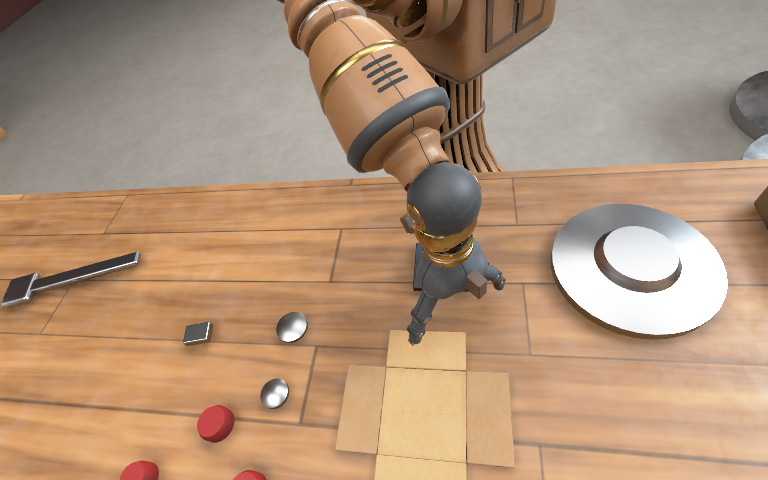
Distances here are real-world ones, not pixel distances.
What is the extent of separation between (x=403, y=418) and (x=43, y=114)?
3.841 m

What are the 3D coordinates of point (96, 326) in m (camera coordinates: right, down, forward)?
(-0.547, 0.164, 0.764)

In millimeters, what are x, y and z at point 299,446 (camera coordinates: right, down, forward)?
(-121, 295, 574)

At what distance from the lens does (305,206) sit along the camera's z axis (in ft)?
2.796

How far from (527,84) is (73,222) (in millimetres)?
2187

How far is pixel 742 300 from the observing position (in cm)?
58.4

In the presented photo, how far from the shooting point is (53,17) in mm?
4366

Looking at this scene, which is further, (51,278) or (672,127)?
(672,127)

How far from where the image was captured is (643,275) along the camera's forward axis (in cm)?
58.5

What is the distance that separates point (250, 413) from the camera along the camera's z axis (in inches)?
24.17

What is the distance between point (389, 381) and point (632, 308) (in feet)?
1.213

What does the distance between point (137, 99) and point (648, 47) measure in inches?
132.91

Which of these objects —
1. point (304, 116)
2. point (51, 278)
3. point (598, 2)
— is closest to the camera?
point (51, 278)

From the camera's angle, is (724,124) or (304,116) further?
(304,116)

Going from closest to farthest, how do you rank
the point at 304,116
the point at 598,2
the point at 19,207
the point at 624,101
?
the point at 19,207, the point at 624,101, the point at 304,116, the point at 598,2

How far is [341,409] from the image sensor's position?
1.930 feet

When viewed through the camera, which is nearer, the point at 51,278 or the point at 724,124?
the point at 51,278

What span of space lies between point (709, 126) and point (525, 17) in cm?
150.7

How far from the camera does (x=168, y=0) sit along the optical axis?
4.047 m

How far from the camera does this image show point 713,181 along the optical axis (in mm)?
710

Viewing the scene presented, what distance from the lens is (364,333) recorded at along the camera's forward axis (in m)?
0.658

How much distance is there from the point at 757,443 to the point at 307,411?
576mm

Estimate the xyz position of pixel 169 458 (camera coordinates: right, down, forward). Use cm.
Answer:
(-31.8, 32.4, 59.6)
